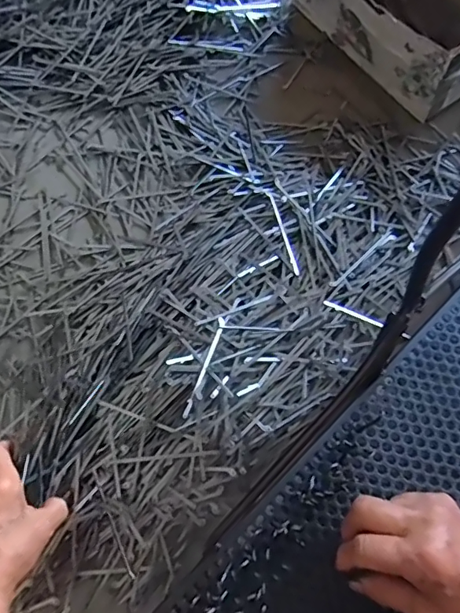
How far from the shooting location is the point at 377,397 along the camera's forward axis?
1.438 ft

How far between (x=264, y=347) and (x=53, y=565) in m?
0.284

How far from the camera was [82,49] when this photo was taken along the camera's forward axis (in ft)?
2.137

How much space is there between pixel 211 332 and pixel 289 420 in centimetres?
11.9

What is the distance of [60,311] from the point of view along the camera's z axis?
0.534 meters

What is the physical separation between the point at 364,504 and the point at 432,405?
0.120 meters

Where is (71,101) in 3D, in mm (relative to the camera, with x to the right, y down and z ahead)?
(-212, -274, 639)

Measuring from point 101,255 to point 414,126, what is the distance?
425 millimetres

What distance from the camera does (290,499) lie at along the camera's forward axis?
412mm

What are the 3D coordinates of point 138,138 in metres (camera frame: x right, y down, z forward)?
(-0.118, -0.217, 0.620)

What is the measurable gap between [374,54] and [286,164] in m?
0.185

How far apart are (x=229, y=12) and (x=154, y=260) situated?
0.382 m

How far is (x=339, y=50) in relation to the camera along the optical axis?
0.674 m

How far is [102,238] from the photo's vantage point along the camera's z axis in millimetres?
575

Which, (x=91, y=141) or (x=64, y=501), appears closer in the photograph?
(x=64, y=501)

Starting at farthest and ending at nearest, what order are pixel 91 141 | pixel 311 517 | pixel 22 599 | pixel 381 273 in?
pixel 91 141 > pixel 381 273 > pixel 22 599 > pixel 311 517

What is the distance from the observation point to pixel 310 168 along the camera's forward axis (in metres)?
0.592

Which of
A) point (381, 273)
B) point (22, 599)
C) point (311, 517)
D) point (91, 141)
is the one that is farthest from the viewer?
point (91, 141)

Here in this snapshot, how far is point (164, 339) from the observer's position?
0.513 meters

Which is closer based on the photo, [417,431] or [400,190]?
[417,431]

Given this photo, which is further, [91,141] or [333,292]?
[91,141]

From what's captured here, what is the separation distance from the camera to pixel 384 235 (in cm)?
55.9

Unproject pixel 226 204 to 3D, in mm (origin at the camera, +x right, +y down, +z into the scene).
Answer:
(-5, -124, 586)
